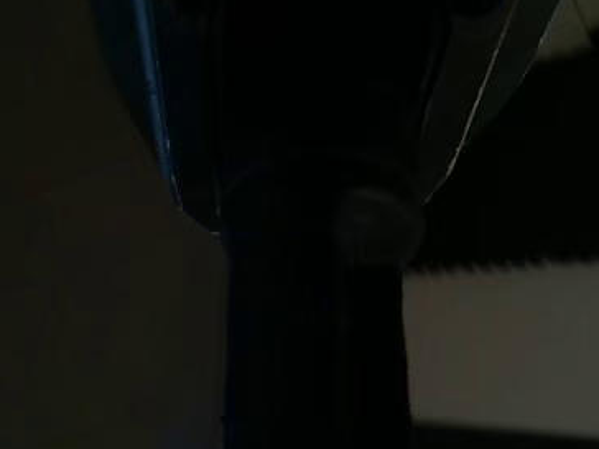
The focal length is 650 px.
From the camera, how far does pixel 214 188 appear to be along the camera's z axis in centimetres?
7.8

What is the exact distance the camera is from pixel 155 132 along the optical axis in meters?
0.073

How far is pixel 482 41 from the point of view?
0.233ft

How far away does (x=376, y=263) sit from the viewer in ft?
0.213

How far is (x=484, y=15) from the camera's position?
0.225 ft

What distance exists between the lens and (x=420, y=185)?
7.4cm

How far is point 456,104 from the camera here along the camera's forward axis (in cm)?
7.7

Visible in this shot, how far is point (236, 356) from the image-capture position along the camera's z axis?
6.0 centimetres

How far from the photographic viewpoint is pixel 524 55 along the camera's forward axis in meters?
0.076

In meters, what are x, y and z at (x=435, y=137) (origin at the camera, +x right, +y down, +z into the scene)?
(0.016, -0.010, 0.079)
